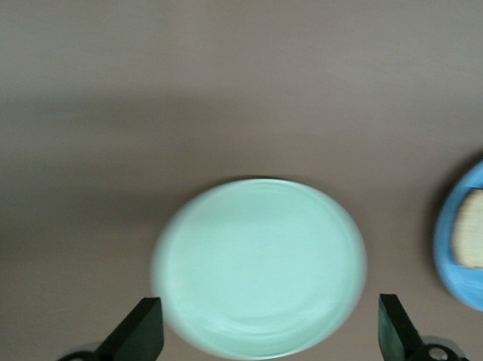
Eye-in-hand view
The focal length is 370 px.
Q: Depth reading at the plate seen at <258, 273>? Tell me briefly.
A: Somewhere near 38.3 centimeters.
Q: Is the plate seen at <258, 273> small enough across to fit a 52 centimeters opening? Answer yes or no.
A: Yes
